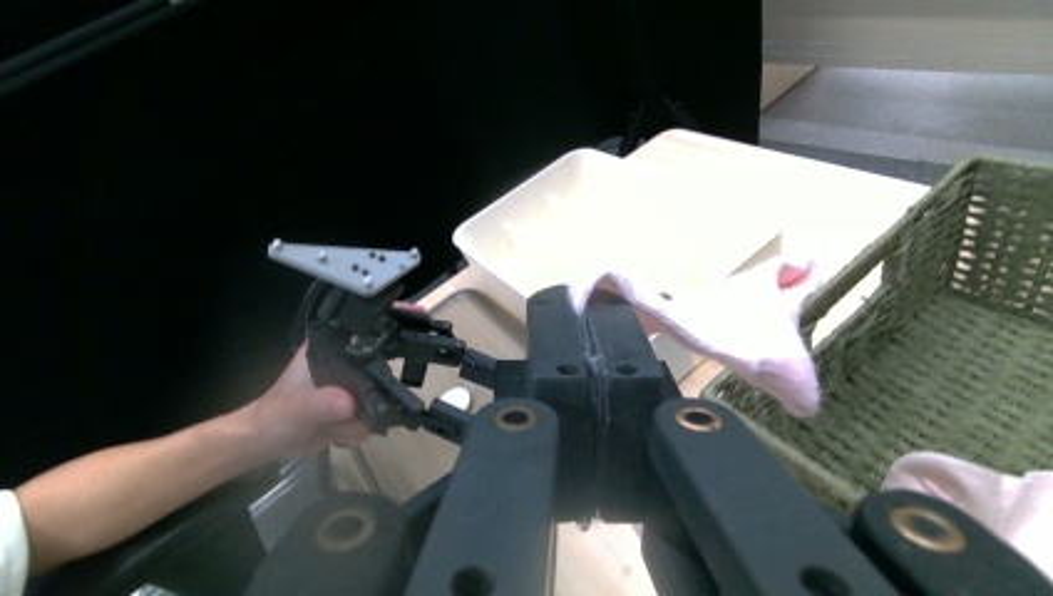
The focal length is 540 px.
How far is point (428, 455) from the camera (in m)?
0.478
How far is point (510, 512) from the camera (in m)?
0.053
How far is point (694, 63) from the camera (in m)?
1.491
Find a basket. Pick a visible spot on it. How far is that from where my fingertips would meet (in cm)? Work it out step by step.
Where the fingertips would meet: at (568, 327), depth ≈ 11.2 cm
Basket: at (982, 309), depth ≈ 39.0 cm
Forward = object depth - fingertip depth = 39.0 - 11.2 = 27.8 cm
Right of the fingertips ≈ 32.5 cm
Down from the fingertips ≈ 0.3 cm
Distance = √(forward² + right² + down²) = √(27.8² + 32.5² + 0.3²) = 42.8 cm
